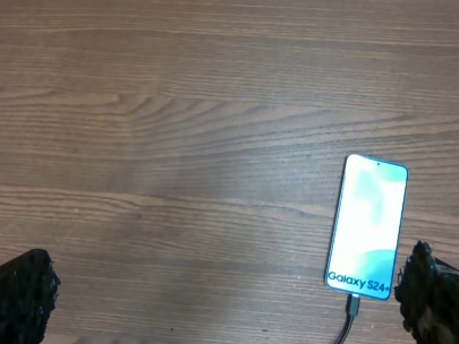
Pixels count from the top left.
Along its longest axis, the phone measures 6.2 in.
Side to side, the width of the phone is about 3.0 in.
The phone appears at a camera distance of 16.9 in.
